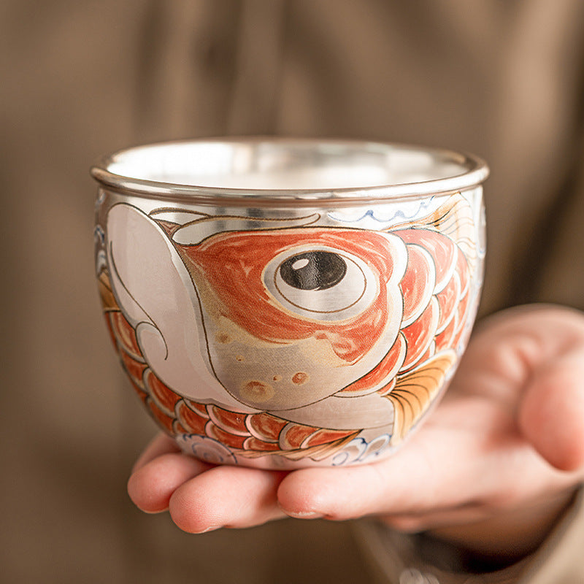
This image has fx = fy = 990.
Prompt: Tell me how far into the scene the silver cup rim @ (301, 194) sits, measured from the camera. (Unit: inches) Roughly is fine. Tell me briefly.
Response: Roughly 8 inches.

Prompt: please estimate depth for the point at (452, 260)
(Unit: inches) Roughly is fine. Tell me briefly.
Response: Maybe 8 inches.

Prompt: What is the distance between the camera and the point at (423, 320) in inches? Roughly is fine. Answer in a sentence.
Response: The depth is 8 inches.

Prompt: Estimate the camera's range to the point at (231, 336). (Unit: inches) Roughly is fine. Tell me briefly.
Response: Roughly 8 inches from the viewpoint.

